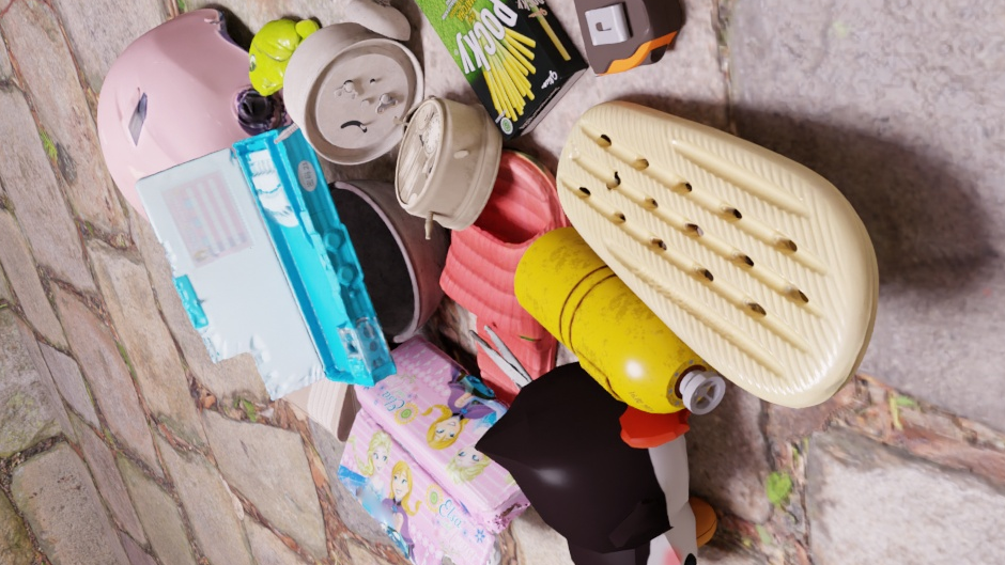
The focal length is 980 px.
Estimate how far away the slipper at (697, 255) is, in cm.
54.9
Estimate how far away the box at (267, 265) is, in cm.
84.7
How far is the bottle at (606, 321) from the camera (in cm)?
61.9
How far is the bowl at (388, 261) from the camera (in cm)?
83.6
